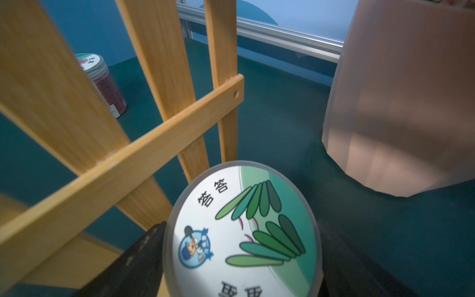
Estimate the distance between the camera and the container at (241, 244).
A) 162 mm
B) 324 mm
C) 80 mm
C)
